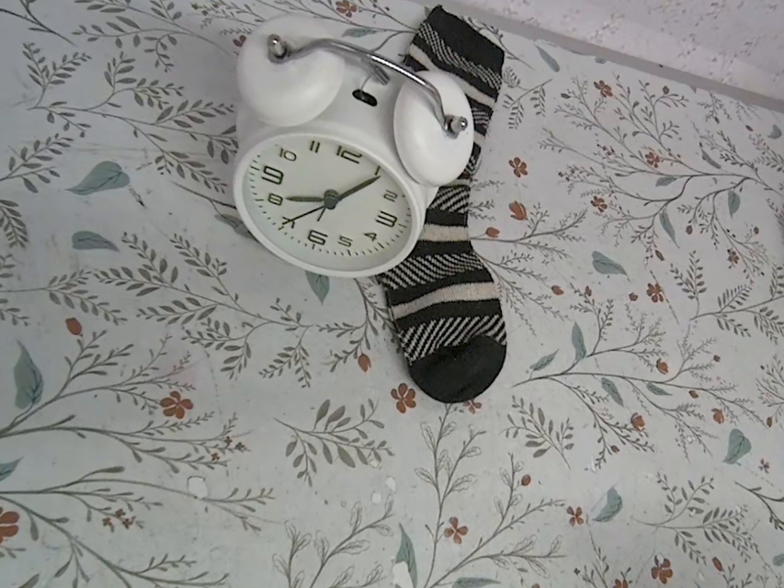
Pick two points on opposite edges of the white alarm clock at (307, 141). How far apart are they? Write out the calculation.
Real size ~ 10.3 cm
Edges: (239, 111), (433, 197)
Size in the image = sqrt((433 - 239)**2 + (197 - 111)**2) = 212 px
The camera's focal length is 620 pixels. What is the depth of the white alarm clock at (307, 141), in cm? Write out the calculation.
Depth = focal length * real size / size in the image = 620 * 10.3 / 212 = 30.1 cm
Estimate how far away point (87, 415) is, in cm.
30.4
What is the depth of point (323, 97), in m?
0.273
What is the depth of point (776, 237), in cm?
56.5
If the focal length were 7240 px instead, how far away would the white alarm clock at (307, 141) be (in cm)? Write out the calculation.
Depth = focal length * real size / size in the image = 7240 * 10.3 / 212 = 351.8 cm
